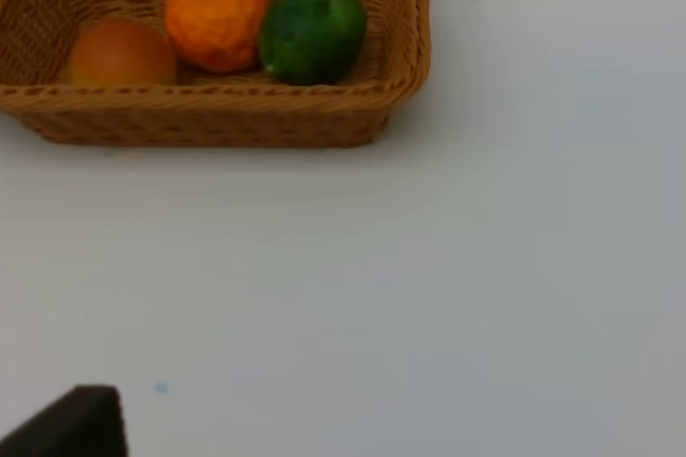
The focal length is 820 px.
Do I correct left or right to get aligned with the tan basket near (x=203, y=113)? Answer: Confirmed: left.
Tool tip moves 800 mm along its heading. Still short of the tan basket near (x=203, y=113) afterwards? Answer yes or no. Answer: No
